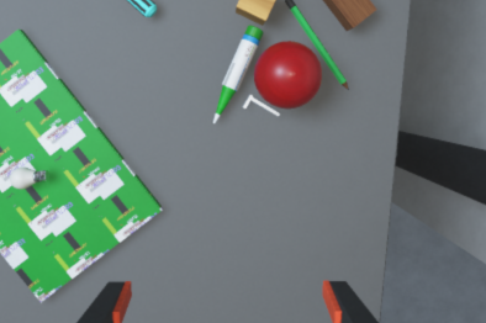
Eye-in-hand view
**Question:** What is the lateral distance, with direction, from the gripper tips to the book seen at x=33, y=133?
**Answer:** 20 cm left.

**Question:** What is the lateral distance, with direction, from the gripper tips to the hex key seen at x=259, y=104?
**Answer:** 4 cm right.

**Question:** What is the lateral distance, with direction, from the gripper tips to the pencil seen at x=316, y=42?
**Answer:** 9 cm right.

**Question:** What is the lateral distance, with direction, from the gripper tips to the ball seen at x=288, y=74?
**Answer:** 6 cm right.

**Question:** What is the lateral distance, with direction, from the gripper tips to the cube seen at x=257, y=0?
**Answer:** 3 cm right.

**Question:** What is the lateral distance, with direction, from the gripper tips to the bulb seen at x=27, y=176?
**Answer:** 20 cm left.

